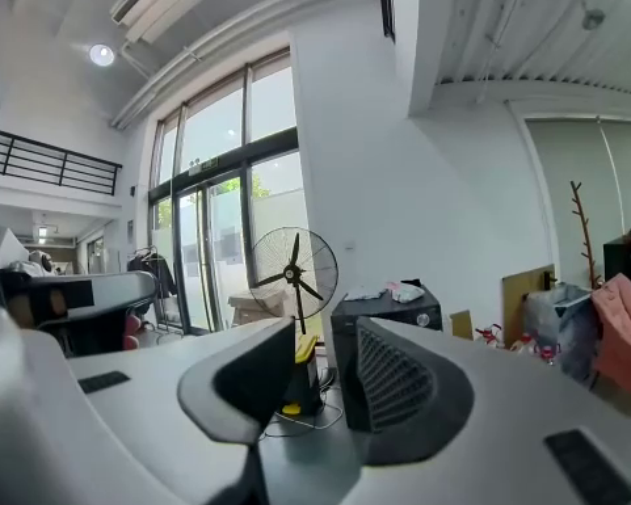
is the standing fan at 293,269 closer than 3.9 ft to the camera

No.

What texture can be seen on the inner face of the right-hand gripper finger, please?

A ribbed, grid-like texture

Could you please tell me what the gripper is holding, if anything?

Nothing

Compute the depth of the spot at 390,312 in camera coordinates.

Around 3.6 ft.

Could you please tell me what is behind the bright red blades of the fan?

The fan's blades are black, with windows behind them.

How distant is pixel 356,282 from the standing fan at 293,269?

Around 2.2 ft.

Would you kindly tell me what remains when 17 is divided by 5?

The remainder is 2 when 17 is divided by 5.

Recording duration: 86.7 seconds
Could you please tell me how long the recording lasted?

86.7 seconds

